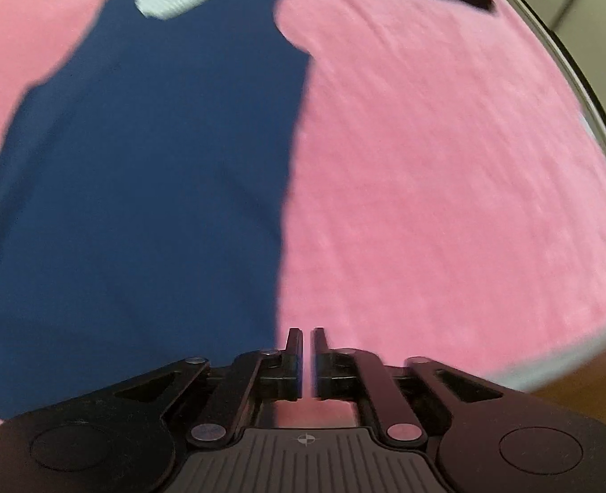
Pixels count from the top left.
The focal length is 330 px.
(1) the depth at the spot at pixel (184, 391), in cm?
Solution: I'd say 7.2 cm.
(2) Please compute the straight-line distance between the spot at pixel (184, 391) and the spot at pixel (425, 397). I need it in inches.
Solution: Around 2.3 in.
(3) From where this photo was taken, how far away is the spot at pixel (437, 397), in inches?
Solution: The depth is 2.6 in.
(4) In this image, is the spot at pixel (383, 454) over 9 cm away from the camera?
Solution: No.
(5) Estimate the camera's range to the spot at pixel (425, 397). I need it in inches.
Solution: The spot at pixel (425, 397) sits about 2.9 in away.
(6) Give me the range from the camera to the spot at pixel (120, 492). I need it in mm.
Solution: Maybe 35 mm.
